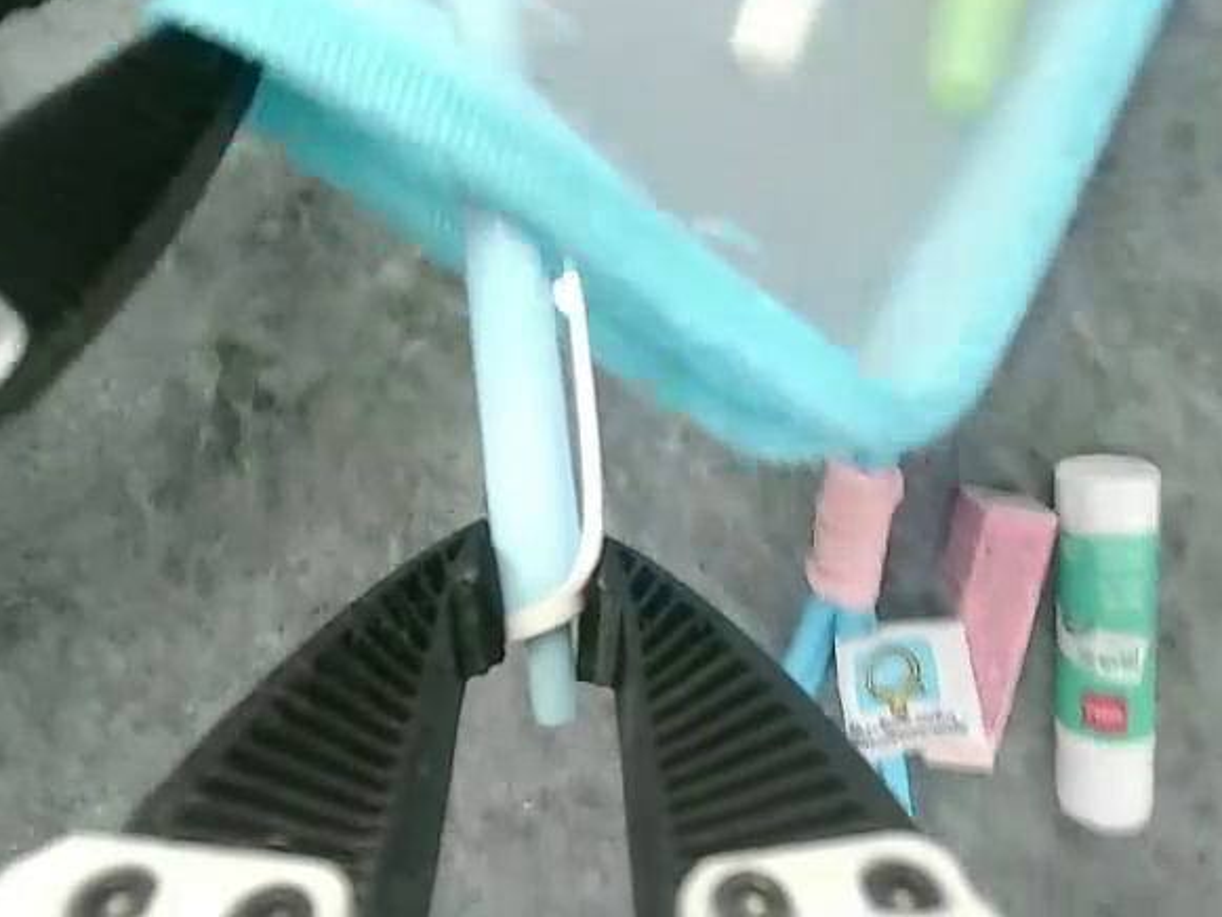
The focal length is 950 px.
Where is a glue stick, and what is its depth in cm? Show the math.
Pixel: (1107, 634)
Opposite edges: (1107, 455), (1107, 831)
Span in pixels = 831 - 455 = 376 px
True span: about 8.4 cm
Depth = focal length * true span / span in pixels = 950 * 8.4 / 376 = 21.2 cm
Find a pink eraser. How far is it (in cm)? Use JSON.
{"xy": [1000, 615], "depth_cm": 20.1}
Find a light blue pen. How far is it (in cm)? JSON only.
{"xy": [514, 394], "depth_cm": 12.4}
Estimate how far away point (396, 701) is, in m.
0.096
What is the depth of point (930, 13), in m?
0.190
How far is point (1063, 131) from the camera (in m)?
0.170
